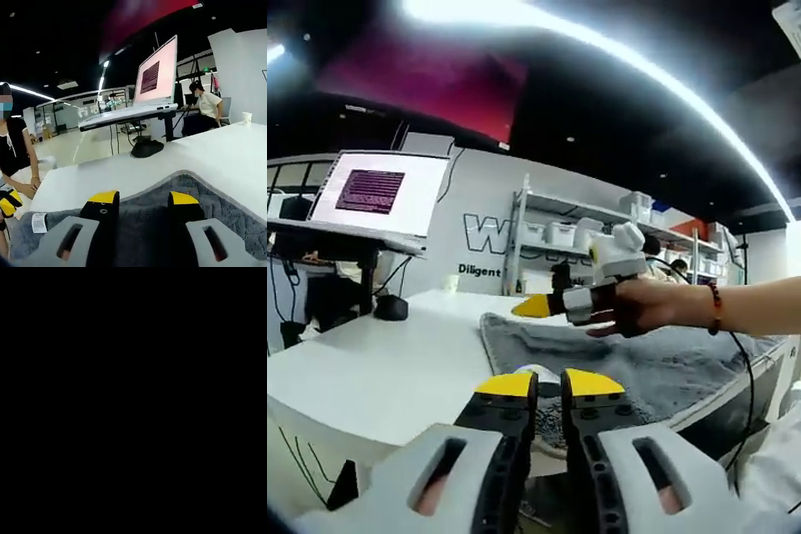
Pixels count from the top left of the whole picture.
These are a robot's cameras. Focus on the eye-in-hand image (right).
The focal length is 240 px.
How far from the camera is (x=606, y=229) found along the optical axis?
342.7cm

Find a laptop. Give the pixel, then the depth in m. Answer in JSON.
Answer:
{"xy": [375, 190], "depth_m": 0.430}

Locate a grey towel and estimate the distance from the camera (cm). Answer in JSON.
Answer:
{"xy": [663, 361], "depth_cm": 23.3}

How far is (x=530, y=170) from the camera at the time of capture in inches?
124.40

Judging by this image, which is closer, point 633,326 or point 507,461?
point 507,461

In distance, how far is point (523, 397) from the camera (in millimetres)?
84

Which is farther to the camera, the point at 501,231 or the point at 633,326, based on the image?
the point at 501,231

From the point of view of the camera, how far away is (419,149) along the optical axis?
2476 millimetres

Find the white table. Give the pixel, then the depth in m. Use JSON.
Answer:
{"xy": [375, 366], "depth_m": 0.152}

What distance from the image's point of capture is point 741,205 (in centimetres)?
320.2

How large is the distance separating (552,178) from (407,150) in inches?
81.80

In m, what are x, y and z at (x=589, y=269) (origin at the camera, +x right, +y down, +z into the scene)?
(0.801, 0.040, 3.372)

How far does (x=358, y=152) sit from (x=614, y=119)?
2609 mm

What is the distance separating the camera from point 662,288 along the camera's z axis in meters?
0.257

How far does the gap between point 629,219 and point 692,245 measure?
5.442 feet

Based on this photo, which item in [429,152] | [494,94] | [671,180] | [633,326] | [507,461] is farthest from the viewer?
[671,180]

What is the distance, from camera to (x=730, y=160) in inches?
88.03

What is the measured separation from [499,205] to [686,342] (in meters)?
2.924

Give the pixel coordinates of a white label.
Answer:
(528,371)

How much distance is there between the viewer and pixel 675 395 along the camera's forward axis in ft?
0.465

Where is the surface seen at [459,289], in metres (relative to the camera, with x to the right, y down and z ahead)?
(-0.922, 0.278, 2.779)
